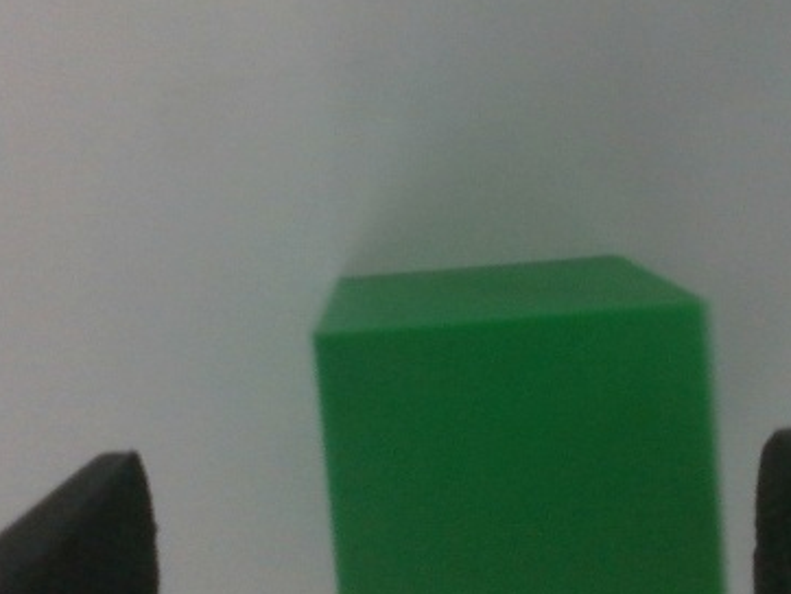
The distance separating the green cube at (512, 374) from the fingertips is 2.1 centimetres.
